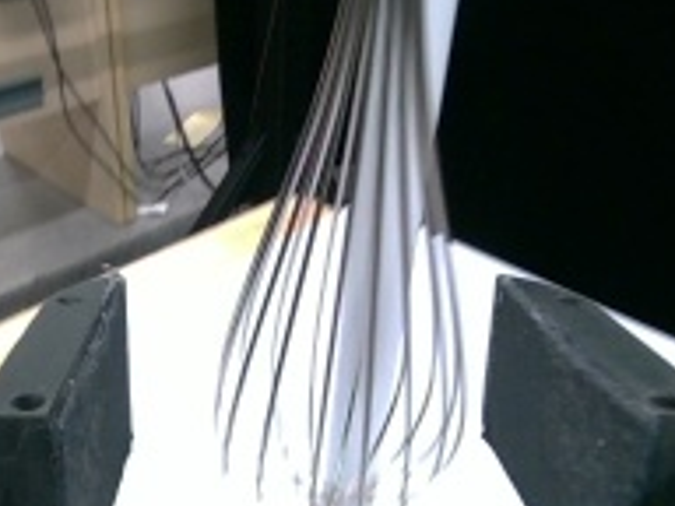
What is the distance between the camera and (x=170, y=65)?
168.1 cm

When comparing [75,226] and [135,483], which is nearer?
[135,483]

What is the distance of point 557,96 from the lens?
83.8 centimetres

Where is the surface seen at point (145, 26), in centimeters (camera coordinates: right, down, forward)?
(-40.6, -47.7, 159.1)

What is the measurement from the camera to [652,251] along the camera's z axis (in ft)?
2.738

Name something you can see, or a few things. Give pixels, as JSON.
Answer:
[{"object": "whisk", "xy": [353, 272]}]

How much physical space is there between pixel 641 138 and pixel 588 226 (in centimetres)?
11.3

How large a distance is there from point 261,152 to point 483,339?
815mm

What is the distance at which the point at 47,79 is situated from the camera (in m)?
1.475

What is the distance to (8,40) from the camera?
137.9cm

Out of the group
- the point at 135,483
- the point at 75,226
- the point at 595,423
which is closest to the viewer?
the point at 595,423

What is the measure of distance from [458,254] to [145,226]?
1.259m

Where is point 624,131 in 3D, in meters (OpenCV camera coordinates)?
(0.278, -0.118, 0.807)

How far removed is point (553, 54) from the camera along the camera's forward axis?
2.707 ft

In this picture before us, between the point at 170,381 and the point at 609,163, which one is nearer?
the point at 170,381

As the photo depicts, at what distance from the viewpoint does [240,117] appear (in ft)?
4.870

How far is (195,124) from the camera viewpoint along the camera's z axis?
207.8 cm

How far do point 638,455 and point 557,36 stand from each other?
79.8 centimetres
